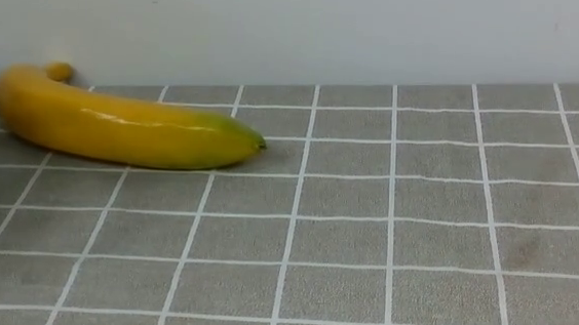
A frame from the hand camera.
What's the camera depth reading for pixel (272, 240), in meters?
0.442 m
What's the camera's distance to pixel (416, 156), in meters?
0.510 m
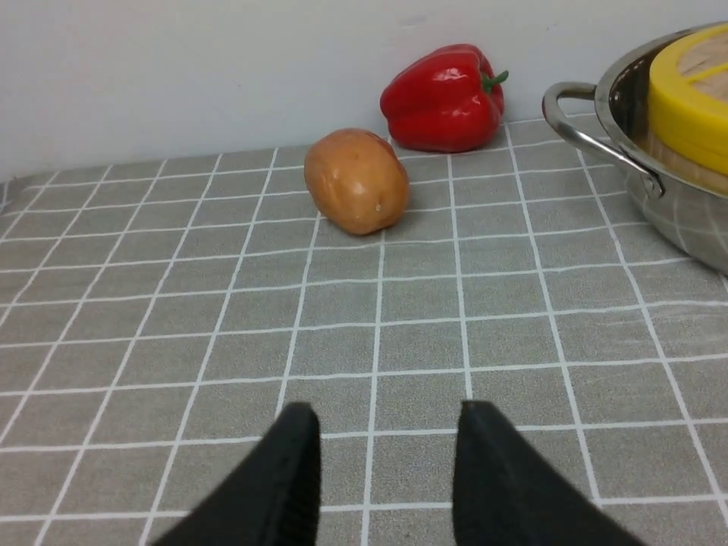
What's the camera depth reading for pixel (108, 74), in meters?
0.526 m
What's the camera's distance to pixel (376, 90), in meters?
0.528 m
